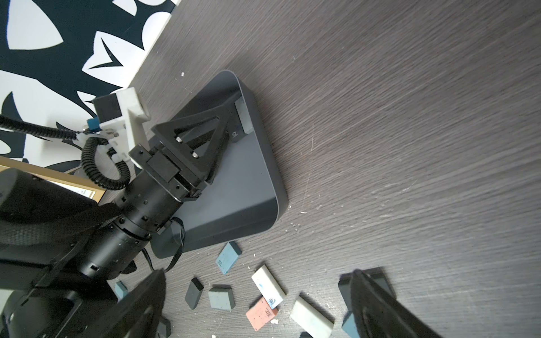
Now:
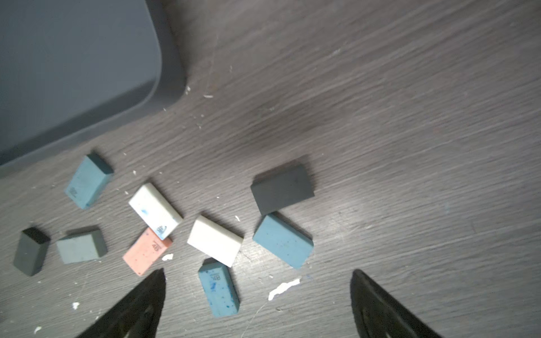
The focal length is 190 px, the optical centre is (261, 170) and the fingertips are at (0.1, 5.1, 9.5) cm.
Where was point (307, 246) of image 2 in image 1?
out of view
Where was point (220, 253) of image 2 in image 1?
[314, 332]
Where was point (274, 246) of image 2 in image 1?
out of view
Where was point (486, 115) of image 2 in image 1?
out of view
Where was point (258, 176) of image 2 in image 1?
[344, 275]
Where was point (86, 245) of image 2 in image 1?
[224, 299]
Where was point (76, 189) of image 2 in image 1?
[222, 261]
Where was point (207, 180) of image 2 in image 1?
[303, 270]
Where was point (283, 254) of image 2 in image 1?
out of view
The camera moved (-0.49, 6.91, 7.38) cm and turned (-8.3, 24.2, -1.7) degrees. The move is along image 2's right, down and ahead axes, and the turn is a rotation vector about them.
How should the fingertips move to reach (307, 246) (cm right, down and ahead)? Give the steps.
Match in image 1: out of view, so can't triangulate
Estimated depth: about 14.9 cm
Right of the camera: about 3.6 cm
Down from the camera: about 5.6 cm
Offset = (right, down, depth) - fingertips = (3.6, 5.6, 14.9) - (0.1, 5.1, 9.5) = (3.5, 0.5, 5.4) cm
Would the fingertips close on that exact spot? no
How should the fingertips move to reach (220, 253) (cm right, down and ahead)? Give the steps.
Match in image 1: (314, 332)
Lens distortion: small, but non-square pixels can throw off triangulation
Estimated depth: about 16.5 cm
Right of the camera: about -3.6 cm
Down from the camera: about 6.7 cm
Offset = (right, down, depth) - fingertips = (-3.6, 6.7, 16.5) - (0.1, 5.1, 9.5) = (-3.7, 1.6, 7.0) cm
Would the fingertips close on that exact spot? no
